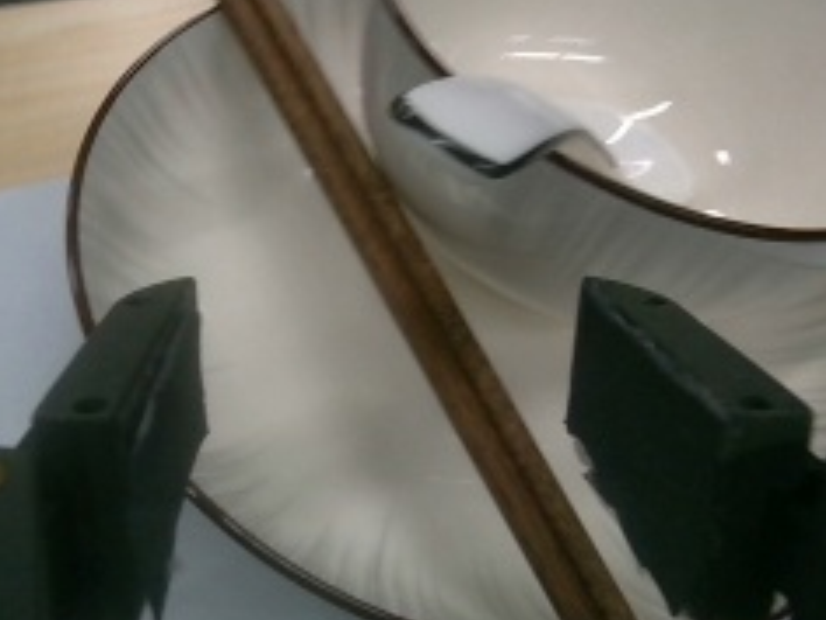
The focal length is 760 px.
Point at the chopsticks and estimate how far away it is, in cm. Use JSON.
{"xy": [397, 250], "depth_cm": 14.7}
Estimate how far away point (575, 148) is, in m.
0.118
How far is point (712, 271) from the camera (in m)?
0.123
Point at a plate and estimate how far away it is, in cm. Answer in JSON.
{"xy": [274, 394], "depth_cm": 16.0}
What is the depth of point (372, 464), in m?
0.155
